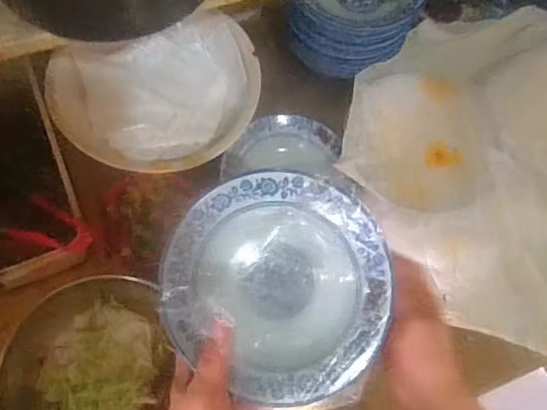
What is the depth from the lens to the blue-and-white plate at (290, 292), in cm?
42.2
